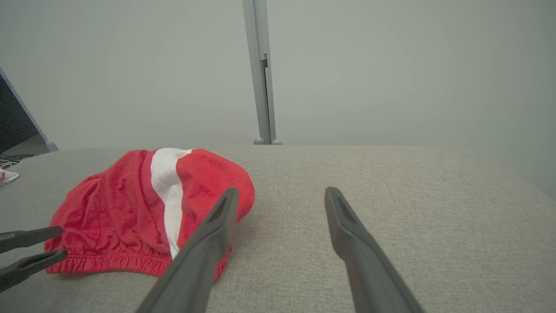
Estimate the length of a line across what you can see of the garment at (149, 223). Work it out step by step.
Actual size ≈ 12.9 cm
Edges: (148, 273), (151, 151)
Apparent size = √((151 − 148)² + (273 − 151)²) = 122 px
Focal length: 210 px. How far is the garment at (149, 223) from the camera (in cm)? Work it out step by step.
Distance = focal length × actual size / apparent size = 210 × 12.9 / 122 = 22.2 cm
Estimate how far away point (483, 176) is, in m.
0.32
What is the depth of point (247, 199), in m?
0.20
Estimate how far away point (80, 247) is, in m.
0.21
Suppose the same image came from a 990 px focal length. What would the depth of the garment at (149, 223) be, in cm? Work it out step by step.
Distance = focal length × actual size / apparent size = 990 × 12.9 / 122 = 104.7 cm
